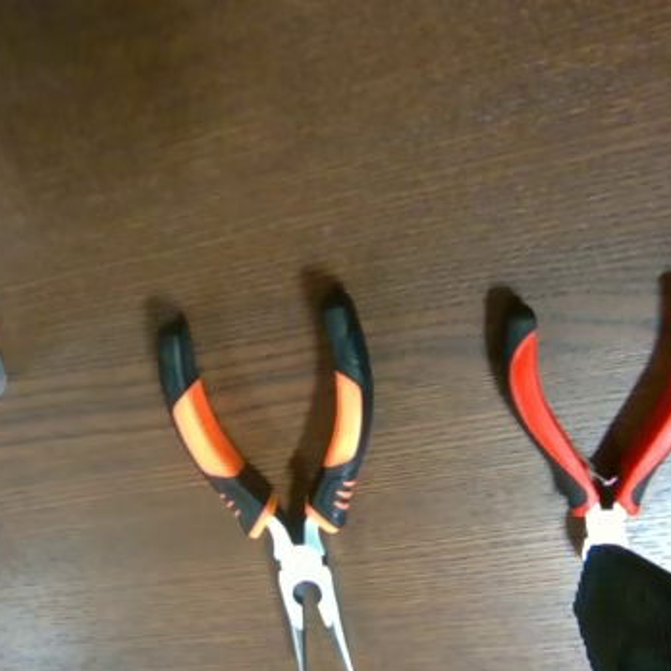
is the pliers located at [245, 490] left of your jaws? Yes
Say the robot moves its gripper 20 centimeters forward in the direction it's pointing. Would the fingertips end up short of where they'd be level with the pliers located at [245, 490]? No
